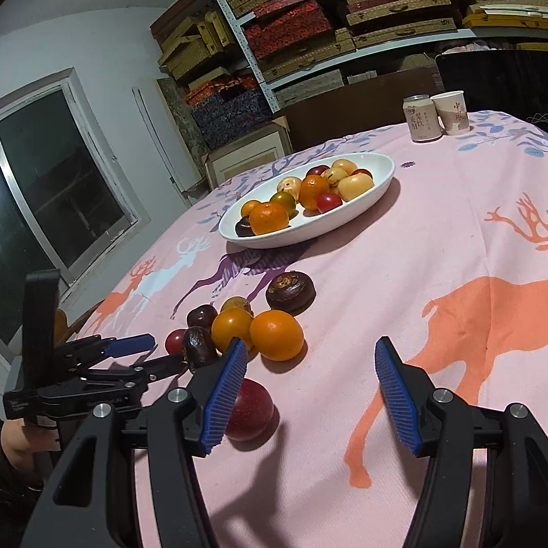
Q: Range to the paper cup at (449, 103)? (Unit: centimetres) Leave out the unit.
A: 39.5
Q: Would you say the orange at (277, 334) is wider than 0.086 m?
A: Nope
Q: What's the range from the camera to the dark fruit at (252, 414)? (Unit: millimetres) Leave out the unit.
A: 132
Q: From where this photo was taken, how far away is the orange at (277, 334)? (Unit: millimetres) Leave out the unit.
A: 175
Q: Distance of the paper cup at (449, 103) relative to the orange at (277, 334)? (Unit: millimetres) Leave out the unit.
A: 506
